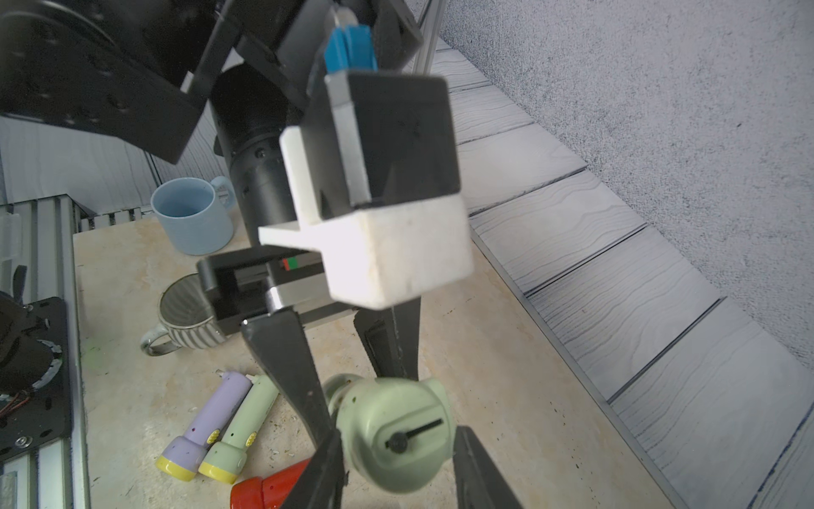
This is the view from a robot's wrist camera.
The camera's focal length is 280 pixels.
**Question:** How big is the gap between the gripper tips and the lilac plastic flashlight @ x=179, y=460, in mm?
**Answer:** around 393 mm

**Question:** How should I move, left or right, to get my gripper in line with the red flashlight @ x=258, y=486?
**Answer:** left

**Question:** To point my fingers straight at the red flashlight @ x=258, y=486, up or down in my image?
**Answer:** down

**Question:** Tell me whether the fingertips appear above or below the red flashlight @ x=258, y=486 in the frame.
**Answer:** above

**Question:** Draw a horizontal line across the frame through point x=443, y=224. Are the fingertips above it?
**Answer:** no

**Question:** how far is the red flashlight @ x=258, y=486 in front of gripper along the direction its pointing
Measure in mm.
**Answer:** around 135 mm

